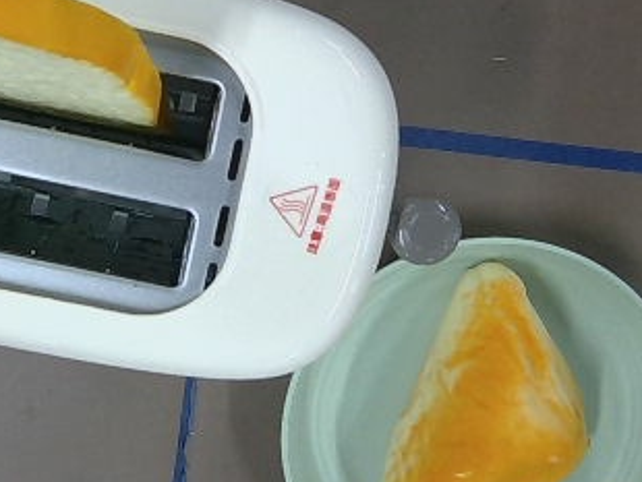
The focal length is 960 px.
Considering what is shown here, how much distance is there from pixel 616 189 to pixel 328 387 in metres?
0.175

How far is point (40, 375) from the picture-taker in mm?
483

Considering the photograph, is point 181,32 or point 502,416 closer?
point 181,32

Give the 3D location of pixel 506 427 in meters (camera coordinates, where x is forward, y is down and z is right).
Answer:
(0.460, 0.085, 0.085)

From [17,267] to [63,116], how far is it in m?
0.053

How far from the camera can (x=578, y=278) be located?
1.588 ft

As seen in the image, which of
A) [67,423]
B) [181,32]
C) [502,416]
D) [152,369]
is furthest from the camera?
[67,423]

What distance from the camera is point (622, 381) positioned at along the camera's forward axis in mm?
509

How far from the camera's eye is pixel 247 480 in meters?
0.508

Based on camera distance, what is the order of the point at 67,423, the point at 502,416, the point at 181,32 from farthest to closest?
the point at 67,423 > the point at 502,416 > the point at 181,32

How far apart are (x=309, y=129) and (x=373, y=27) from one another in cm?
17.5

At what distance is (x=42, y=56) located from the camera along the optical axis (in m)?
0.228

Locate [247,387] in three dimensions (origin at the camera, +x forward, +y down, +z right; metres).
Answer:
(0.496, 0.075, -0.038)

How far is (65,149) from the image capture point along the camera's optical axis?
0.984 ft

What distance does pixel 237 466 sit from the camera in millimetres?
505

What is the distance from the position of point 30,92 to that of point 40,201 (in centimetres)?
8.6

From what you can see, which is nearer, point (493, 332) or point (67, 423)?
point (493, 332)

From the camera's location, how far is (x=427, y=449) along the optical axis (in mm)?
469

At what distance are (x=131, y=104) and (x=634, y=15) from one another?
0.973 ft

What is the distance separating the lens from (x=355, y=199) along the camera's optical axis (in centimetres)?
30.9

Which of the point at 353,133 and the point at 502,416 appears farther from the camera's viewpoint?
the point at 502,416

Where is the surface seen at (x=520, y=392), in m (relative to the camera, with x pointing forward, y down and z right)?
(0.461, 0.069, 0.092)

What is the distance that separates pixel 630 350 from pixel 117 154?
0.307 meters
